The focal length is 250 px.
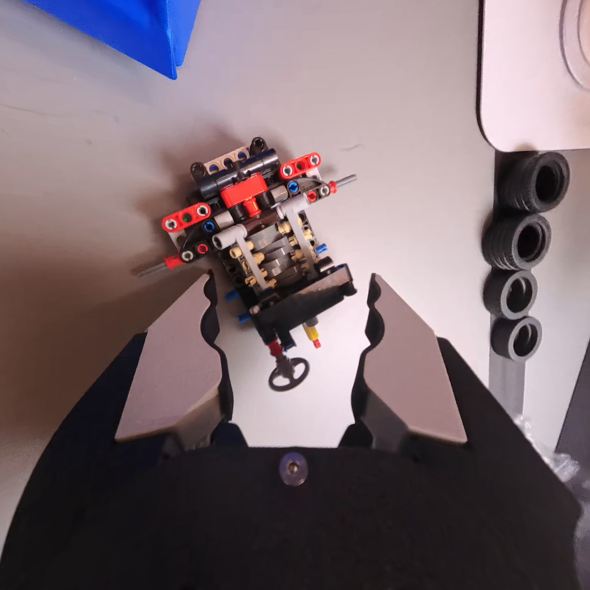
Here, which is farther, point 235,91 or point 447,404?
point 235,91

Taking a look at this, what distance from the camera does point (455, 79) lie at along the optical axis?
17.3cm

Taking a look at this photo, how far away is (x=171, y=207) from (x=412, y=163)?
0.538ft

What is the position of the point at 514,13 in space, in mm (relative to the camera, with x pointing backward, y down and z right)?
(-172, -196, 153)

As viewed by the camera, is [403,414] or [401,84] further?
[401,84]

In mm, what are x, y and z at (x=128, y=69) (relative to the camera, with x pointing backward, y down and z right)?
(-124, -113, -84)

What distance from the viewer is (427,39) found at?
16.3 centimetres

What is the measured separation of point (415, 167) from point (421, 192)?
1.7cm

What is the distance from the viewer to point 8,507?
0.143m

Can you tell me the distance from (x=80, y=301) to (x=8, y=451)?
0.094 m

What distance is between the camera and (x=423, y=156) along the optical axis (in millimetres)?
177

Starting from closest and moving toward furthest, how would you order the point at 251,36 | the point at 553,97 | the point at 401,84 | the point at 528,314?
the point at 251,36
the point at 401,84
the point at 553,97
the point at 528,314

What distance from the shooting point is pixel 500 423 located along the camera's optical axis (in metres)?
0.062

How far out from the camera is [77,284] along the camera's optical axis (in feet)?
0.441

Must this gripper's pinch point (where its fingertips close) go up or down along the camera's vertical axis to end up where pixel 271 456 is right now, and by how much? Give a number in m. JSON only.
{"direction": "down", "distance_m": 0.048}

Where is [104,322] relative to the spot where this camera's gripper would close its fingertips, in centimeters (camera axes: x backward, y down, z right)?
(1.2, 3.0, -10.8)

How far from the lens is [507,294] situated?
0.726 feet

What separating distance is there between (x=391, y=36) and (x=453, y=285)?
0.178m

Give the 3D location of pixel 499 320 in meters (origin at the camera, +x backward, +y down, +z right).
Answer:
(-0.224, 0.023, 0.185)

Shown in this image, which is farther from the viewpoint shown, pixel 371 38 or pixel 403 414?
pixel 371 38

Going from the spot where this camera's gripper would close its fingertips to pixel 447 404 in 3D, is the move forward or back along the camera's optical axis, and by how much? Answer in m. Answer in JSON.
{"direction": "back", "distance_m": 0.087}

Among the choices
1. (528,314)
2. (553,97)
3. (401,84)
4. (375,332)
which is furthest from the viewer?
(528,314)

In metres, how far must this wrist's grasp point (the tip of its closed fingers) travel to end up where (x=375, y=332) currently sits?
0.067

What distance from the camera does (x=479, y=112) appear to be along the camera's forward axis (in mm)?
183

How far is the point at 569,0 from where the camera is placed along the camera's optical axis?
0.178 meters

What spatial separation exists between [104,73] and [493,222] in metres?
0.274

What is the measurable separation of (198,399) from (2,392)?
0.150m
